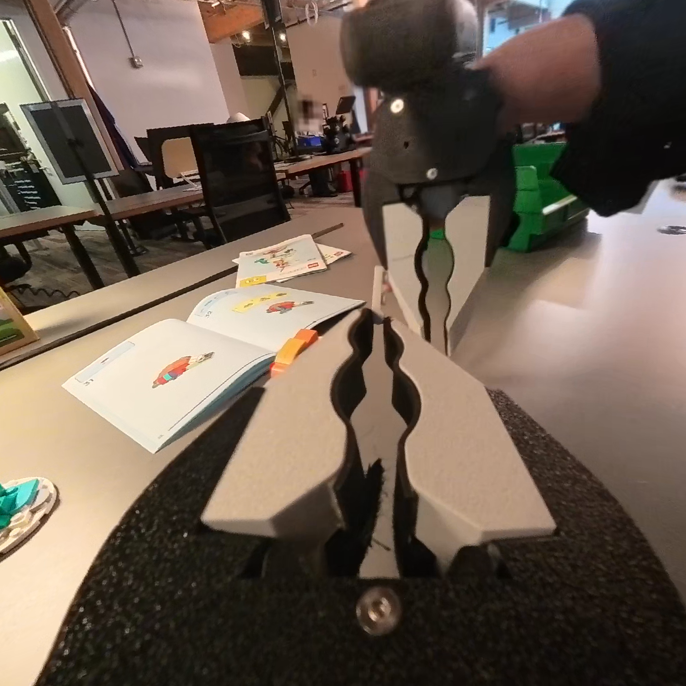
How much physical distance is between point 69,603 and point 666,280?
0.51 m

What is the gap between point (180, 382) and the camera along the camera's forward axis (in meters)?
0.32

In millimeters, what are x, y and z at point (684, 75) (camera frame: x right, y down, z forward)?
(200, -155, 201)

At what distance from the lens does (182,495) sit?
2.78 inches

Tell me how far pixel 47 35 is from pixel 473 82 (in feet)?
17.95

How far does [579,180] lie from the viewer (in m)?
0.26

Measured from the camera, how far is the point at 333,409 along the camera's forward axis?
8.9 centimetres

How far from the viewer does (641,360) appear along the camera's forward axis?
0.24m

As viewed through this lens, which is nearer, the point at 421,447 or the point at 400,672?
the point at 400,672

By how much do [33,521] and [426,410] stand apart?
0.819ft

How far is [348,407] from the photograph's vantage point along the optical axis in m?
0.11

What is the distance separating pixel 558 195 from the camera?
55.3cm

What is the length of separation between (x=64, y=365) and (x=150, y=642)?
0.44 m

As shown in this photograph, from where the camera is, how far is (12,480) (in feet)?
0.86

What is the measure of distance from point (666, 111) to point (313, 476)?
0.30 metres

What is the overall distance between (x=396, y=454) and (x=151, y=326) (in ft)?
1.04

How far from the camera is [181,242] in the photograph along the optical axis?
14.657 feet

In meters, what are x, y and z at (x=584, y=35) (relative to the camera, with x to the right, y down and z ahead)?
(0.147, -0.185, 0.216)

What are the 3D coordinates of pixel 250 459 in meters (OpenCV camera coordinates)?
(-0.019, 0.025, 0.077)
